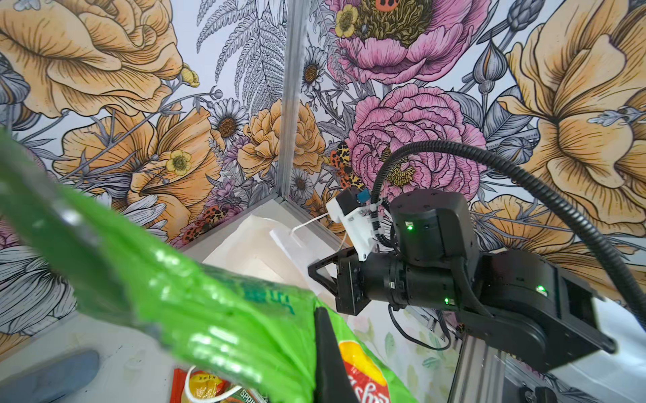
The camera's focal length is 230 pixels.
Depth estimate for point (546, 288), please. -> 193 mm, roughly.
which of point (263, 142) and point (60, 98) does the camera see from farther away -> I'd go with point (263, 142).
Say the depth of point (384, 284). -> Around 274 mm.
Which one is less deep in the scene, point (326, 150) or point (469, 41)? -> Point (469, 41) is closer to the camera.
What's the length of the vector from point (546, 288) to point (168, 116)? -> Around 621 mm, point to point.
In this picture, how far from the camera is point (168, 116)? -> About 474 mm.
